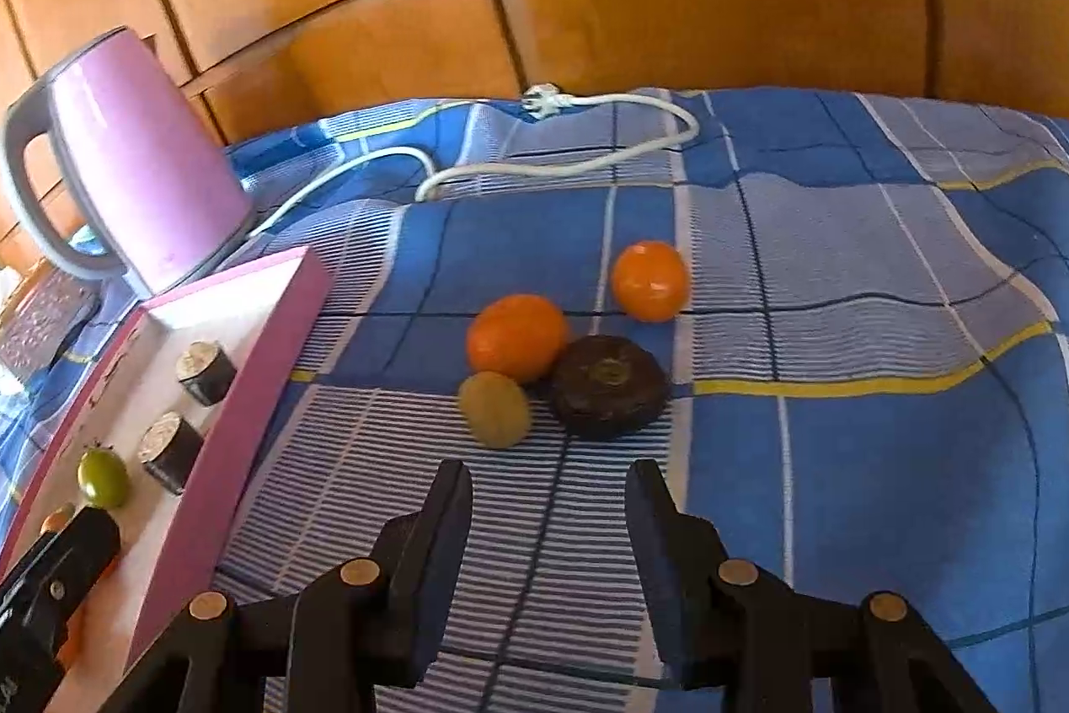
Question: What's the grasp width for the dark round fruit at [607, 387], in mm? Tell me briefly.
Answer: Something like 43 millimeters.

Question: In this picture, how far from the camera is the blue checked cloth at [948, 364], in mm? Answer in a sentence.
Answer: It's roughly 167 millimeters from the lens.

Question: how far between the blue checked cloth at [948, 364] and the dark round fruit at [607, 387]
Measure in mm. Tell me briefly.
Answer: 146 millimeters

Question: Estimate the distance from the camera to the dark round fruit at [607, 387]. Measure in mm. Tell me briefly.
Answer: Depth: 182 millimeters.

Question: Find the depth of the round orange at [518, 334]. Measure in mm. Tell me briefly.
Answer: Depth: 200 millimeters.

